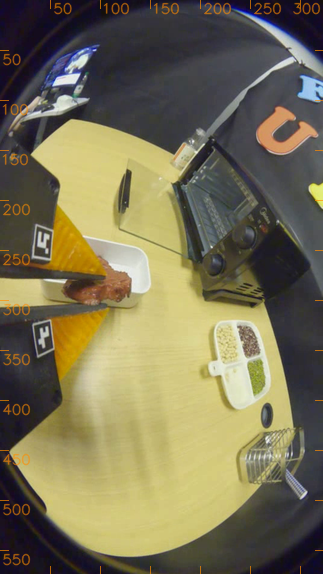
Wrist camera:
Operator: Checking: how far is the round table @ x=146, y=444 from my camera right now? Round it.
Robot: 17 centimetres
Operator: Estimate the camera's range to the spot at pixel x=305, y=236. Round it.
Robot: 42 centimetres
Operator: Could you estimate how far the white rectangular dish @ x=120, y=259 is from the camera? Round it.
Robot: 26 centimetres
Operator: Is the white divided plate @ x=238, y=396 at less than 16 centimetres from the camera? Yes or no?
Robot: no
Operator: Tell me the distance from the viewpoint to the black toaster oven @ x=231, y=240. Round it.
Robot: 28 centimetres
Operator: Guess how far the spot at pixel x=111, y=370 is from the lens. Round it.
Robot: 21 centimetres
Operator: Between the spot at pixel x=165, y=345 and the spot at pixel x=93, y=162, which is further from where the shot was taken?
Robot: the spot at pixel x=93, y=162
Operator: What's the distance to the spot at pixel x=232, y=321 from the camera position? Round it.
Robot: 34 centimetres
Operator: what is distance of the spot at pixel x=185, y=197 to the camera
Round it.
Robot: 44 centimetres
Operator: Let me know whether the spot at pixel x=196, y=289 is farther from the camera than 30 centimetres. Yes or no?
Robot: yes
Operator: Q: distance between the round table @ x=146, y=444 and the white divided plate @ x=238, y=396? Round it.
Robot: 19 centimetres
